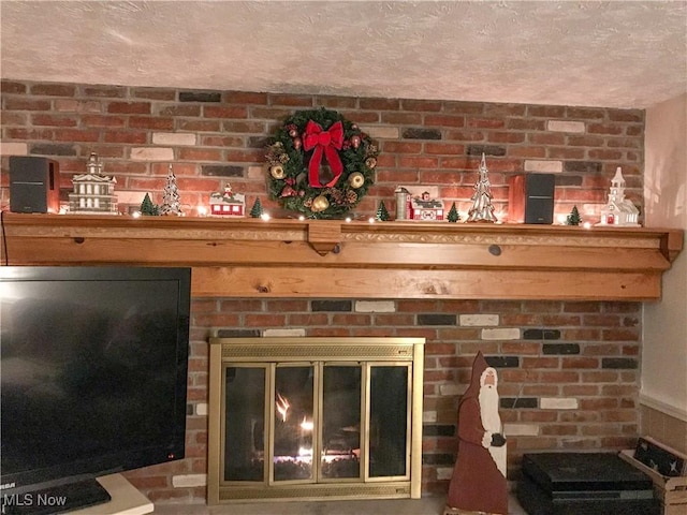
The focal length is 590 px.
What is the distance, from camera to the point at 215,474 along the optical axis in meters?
2.64

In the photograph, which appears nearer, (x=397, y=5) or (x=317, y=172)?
(x=397, y=5)

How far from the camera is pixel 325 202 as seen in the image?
2576 millimetres

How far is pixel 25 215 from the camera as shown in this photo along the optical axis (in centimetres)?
231

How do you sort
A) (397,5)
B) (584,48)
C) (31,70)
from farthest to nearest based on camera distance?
(31,70), (584,48), (397,5)

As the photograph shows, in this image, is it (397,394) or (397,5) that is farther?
(397,394)

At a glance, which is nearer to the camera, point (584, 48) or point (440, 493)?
point (584, 48)

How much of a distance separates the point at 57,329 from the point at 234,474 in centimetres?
109

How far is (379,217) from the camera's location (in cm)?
257

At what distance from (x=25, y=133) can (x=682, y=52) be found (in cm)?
256

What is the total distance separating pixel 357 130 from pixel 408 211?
0.42m

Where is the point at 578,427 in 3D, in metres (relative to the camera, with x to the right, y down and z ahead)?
(1.11, 0.81, 2.82)

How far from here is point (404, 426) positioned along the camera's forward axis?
275 cm

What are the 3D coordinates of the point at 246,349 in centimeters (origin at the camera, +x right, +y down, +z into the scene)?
(-43, 41, 266)

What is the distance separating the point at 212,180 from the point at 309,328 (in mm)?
793

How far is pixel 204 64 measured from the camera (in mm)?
2264

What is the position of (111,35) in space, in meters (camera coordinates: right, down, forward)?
(-0.77, -0.74, 1.98)

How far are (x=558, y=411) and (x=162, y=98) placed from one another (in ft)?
7.57

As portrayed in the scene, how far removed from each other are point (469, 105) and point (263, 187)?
1.01 meters

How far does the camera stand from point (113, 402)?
2131mm

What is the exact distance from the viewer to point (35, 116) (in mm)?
2535

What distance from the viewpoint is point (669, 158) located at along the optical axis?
8.65 ft

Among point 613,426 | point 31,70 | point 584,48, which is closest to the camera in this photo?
point 584,48
